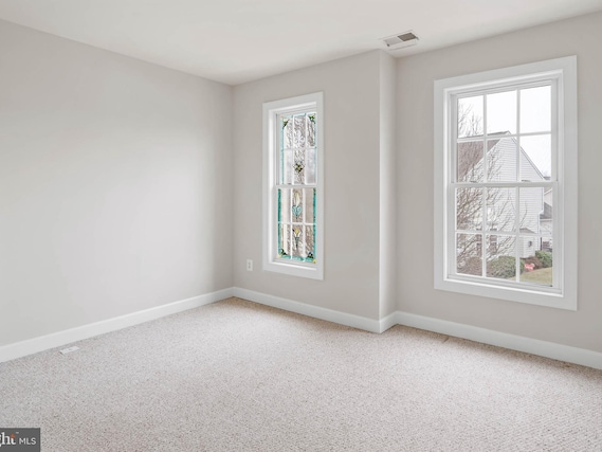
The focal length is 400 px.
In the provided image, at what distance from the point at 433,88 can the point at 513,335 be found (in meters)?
2.15

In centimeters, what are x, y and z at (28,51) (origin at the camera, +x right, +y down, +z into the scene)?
(-206, -131, 302)

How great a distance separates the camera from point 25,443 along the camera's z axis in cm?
196

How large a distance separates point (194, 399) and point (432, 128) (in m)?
2.81

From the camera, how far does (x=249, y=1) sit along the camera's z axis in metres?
2.64

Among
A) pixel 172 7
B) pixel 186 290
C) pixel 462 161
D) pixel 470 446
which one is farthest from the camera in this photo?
pixel 186 290

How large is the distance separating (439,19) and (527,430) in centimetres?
269

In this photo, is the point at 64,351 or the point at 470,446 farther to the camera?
the point at 64,351

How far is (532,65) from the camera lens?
2.95 meters

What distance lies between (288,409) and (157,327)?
1.88 m

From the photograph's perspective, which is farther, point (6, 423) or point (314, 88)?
point (314, 88)

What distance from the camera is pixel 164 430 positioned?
2081 millimetres

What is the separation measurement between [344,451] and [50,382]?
6.45ft

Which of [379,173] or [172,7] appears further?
[379,173]

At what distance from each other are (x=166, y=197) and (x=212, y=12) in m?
1.87

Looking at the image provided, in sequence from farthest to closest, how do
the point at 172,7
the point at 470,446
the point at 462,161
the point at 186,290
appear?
the point at 186,290, the point at 462,161, the point at 172,7, the point at 470,446

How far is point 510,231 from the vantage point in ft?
10.5

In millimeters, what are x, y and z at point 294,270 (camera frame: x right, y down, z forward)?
(-66, 462, 4142)

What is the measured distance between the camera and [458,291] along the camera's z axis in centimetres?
338

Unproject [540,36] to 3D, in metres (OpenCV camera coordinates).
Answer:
(1.78, -1.41, 2.94)

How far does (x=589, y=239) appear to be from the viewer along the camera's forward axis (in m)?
2.81

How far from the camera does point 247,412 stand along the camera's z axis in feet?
7.36

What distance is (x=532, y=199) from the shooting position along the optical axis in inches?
122
